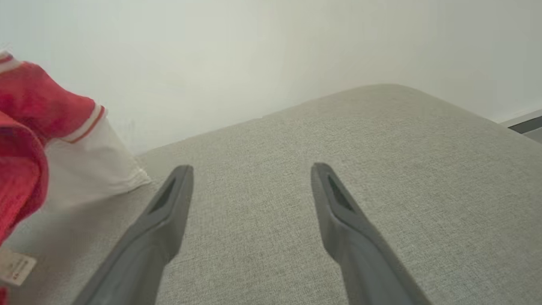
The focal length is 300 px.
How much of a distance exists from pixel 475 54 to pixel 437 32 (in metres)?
0.11

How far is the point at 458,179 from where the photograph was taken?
0.25m

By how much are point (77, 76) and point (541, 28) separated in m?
0.96

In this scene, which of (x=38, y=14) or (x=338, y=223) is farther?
(x=38, y=14)

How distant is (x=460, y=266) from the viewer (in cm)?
18.3

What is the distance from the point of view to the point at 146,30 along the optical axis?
513mm

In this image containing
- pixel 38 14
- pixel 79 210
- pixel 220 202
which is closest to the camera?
pixel 220 202

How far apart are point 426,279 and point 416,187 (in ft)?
0.29

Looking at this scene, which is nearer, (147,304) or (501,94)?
(147,304)

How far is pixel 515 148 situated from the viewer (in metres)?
0.27

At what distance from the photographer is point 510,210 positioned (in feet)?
0.69

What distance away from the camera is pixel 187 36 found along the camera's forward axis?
0.53m

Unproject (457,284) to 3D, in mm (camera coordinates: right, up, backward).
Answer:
(113, -80, -174)

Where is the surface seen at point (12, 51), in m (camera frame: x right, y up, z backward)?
(-0.442, 0.174, -0.482)

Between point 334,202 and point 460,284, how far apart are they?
0.14 m

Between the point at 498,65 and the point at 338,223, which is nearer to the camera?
the point at 338,223

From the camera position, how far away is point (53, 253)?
0.857ft

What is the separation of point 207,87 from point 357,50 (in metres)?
0.31

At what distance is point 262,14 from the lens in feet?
1.77

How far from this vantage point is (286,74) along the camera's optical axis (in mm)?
591

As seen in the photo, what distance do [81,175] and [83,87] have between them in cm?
32.4

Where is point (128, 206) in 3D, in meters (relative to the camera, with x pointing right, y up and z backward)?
(-0.149, -0.057, -0.300)

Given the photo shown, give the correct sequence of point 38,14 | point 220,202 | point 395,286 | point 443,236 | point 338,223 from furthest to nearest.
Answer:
point 38,14 → point 220,202 → point 443,236 → point 338,223 → point 395,286
